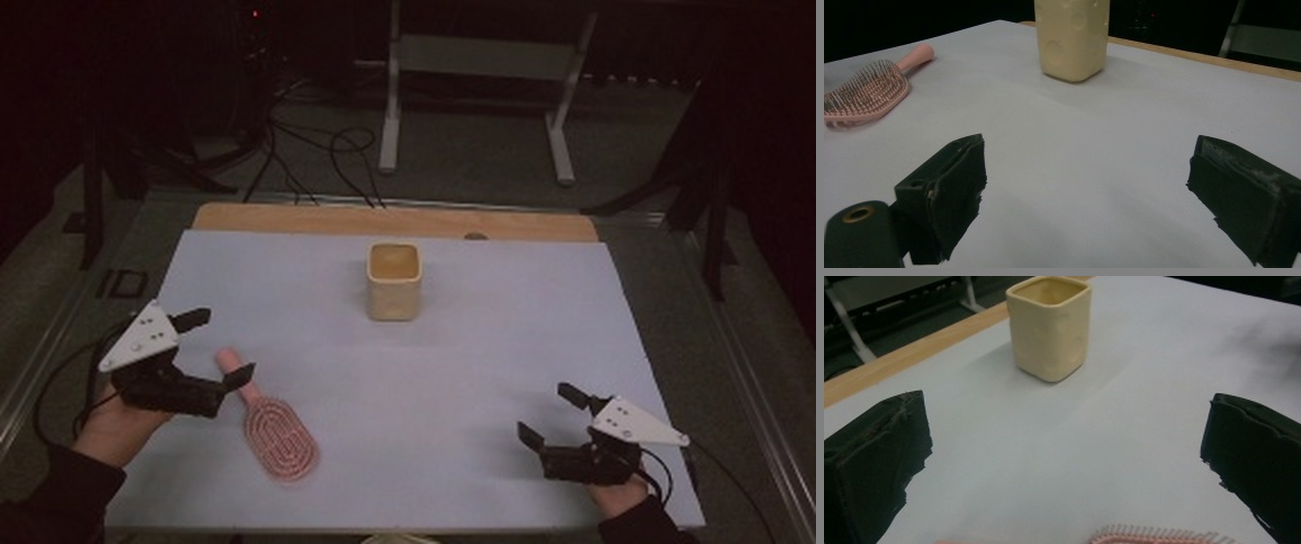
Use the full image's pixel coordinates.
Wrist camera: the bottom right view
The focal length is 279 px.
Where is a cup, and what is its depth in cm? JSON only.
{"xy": [1051, 325], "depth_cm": 30.4}
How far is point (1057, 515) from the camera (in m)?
0.237
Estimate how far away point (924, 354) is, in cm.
45.6
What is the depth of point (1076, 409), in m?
0.328
